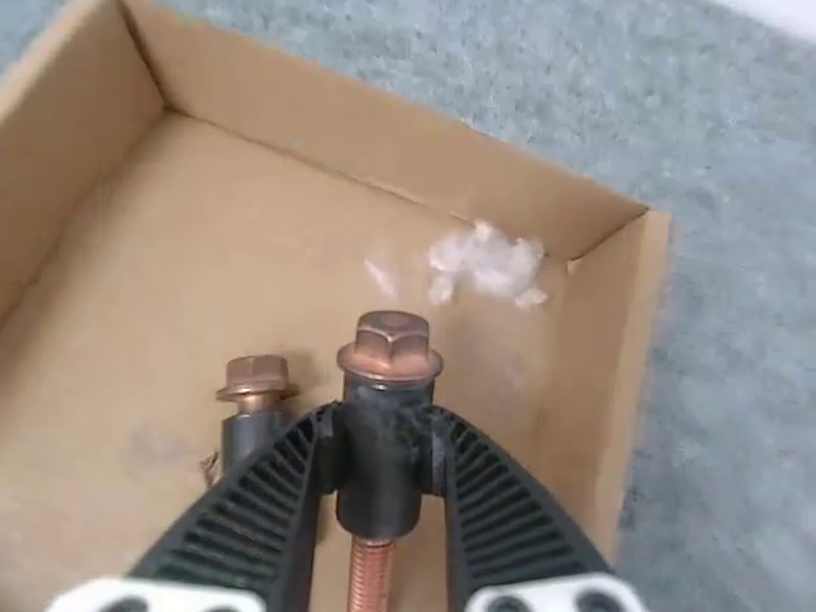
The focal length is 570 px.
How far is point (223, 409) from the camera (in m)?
0.18
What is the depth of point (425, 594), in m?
0.17
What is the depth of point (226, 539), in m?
0.09
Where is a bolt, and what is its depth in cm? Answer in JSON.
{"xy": [389, 353], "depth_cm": 11.4}
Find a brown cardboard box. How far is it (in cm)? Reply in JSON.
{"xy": [202, 185], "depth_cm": 20.4}
